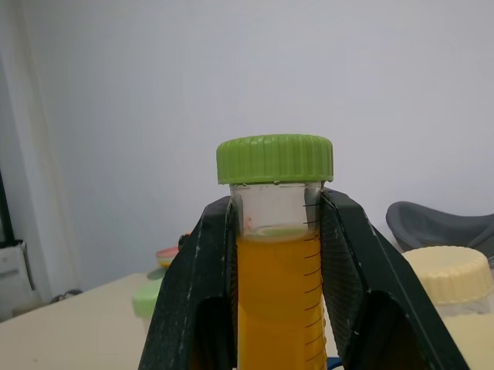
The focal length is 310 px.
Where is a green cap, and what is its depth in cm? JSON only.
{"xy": [266, 158], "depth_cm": 7.7}
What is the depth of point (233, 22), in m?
0.75
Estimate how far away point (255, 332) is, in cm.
8.7
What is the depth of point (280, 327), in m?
0.09
